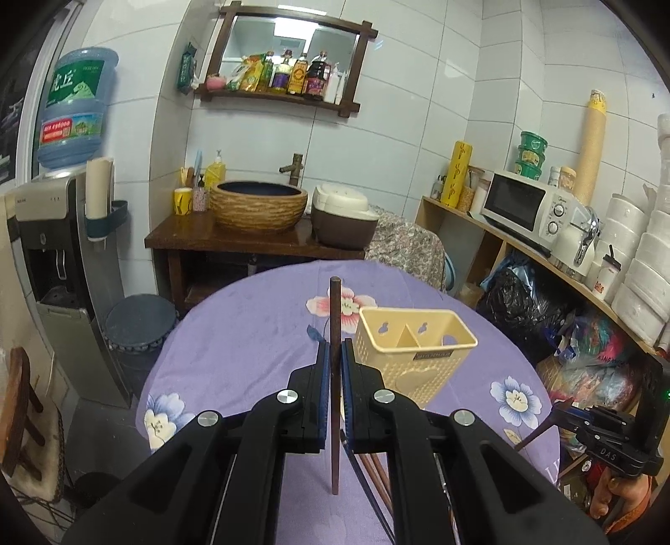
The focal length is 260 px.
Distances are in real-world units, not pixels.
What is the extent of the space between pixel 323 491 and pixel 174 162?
1.165 m

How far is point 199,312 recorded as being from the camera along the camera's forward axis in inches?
17.38

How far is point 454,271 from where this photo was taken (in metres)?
1.234

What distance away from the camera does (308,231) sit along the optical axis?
982mm

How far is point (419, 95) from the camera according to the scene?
1062mm

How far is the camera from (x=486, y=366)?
1.513 feet

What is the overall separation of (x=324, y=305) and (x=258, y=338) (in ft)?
0.565

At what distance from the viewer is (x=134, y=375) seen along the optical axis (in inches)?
24.40

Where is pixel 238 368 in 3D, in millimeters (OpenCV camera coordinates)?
(-147, 131, 354)

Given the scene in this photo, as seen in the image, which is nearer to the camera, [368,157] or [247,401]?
[247,401]

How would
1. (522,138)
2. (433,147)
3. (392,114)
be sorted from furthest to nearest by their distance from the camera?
(433,147), (392,114), (522,138)

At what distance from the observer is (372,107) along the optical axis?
1.061 meters

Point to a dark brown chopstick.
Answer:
(335, 377)

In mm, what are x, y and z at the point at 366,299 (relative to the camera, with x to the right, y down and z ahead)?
(73, 42, 607)

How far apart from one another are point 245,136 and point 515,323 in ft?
4.441

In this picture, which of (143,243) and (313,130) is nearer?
(143,243)

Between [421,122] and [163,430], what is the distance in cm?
155.2

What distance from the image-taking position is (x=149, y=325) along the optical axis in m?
0.680
